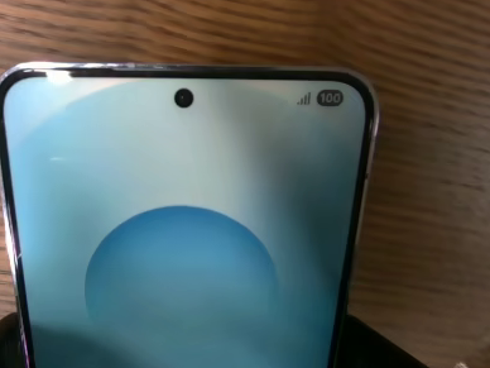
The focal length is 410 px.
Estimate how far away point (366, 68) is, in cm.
8.4
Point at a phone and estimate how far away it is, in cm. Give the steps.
Pixel: (185, 170)
Endpoints: (6, 239), (355, 239)
Apparent size = 355 - 6 = 349 px
Physical size ~ 6.8 cm
Distance from the camera = focal length * physical size / apparent size = 410 * 6.8 / 349 = 8.0 cm
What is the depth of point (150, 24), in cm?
8.0
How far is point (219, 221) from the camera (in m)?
0.078
